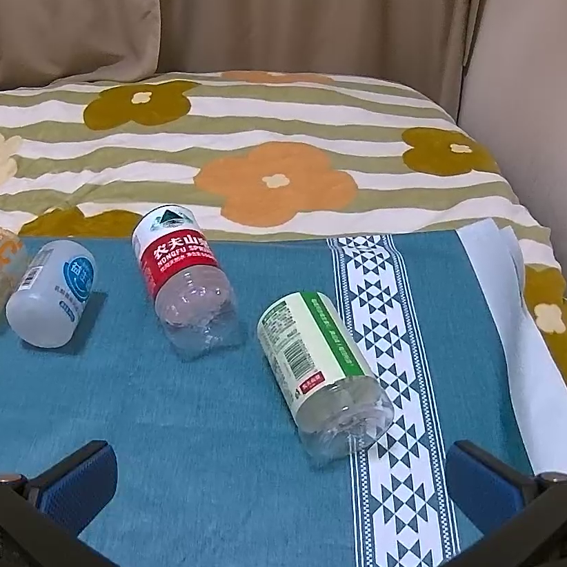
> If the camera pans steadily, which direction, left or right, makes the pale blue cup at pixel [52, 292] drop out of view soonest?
Right
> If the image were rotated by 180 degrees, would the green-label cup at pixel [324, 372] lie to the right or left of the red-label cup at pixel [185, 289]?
Left
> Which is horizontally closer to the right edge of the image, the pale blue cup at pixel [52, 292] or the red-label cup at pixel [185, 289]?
The red-label cup
